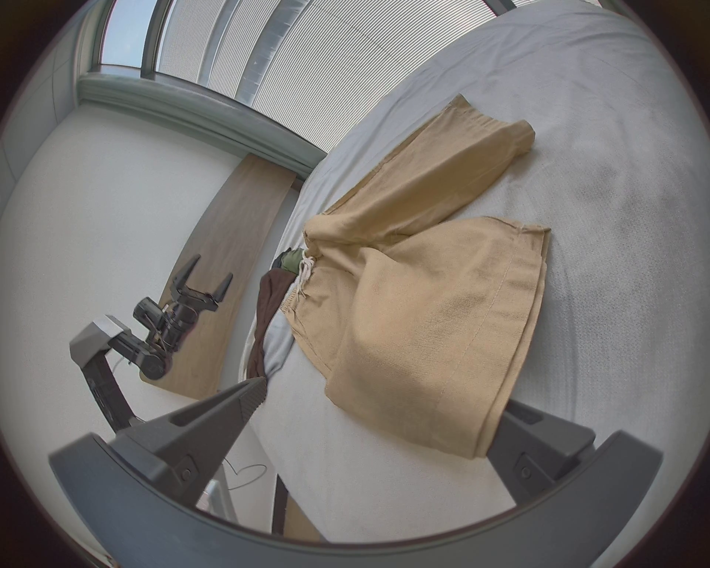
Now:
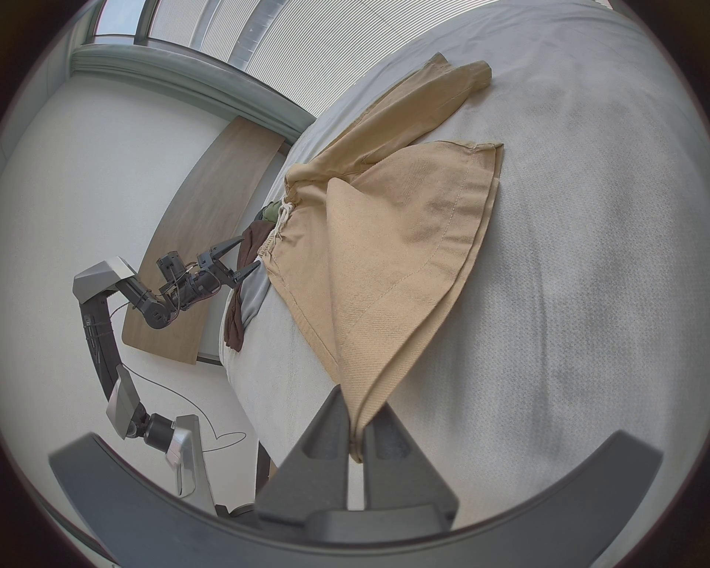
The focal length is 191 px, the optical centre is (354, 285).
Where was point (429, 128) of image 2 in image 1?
[466, 201]
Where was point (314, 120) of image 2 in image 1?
[325, 155]
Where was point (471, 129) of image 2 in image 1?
[516, 211]
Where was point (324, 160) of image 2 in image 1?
[349, 227]
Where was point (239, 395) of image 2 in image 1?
[265, 446]
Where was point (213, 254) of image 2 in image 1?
moved
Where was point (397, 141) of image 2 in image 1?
[431, 214]
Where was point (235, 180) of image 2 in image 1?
[250, 219]
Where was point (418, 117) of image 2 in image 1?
[454, 188]
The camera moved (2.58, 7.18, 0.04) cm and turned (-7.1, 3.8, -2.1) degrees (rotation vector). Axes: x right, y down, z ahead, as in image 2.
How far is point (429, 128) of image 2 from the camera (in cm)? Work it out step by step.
Same point in image 1: (466, 201)
Lens distortion: too large to triangulate
Depth by eye: about 17.3 cm
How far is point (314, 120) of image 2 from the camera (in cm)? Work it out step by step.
Same point in image 1: (325, 155)
Lens distortion: too large to triangulate
Depth by eye: about 98.7 cm
